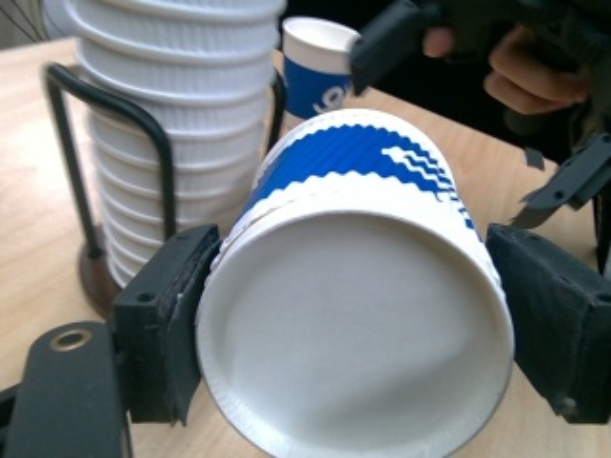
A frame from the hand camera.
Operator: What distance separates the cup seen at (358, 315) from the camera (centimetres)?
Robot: 7.2 centimetres
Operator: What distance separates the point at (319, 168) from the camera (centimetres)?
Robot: 7.8 centimetres
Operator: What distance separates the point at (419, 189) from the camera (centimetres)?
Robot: 7.4 centimetres
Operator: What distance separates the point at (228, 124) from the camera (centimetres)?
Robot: 16.4 centimetres
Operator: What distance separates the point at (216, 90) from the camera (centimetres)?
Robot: 15.2 centimetres
